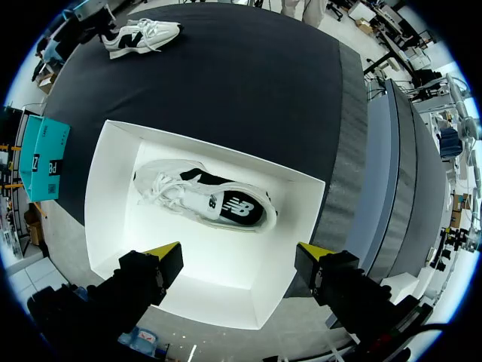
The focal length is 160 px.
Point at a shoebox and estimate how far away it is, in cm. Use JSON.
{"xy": [233, 280], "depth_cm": 34.9}
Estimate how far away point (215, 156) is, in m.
0.301
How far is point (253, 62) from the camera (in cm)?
33.7
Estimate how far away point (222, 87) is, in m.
0.335
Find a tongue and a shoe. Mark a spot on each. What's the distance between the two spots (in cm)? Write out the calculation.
Tongue: pixel (206, 205), depth: about 25.8 cm
Shoe: pixel (179, 186), depth: about 25.7 cm
Gap in the image plane: about 5.7 cm
Depth gap = 25.8 - 25.7 = 0.1 cm
Distance = sqrt(gap in the image plane^2 + depth gap^2) = sqrt(5.7^2 + 0.1^2) = 5.7 cm
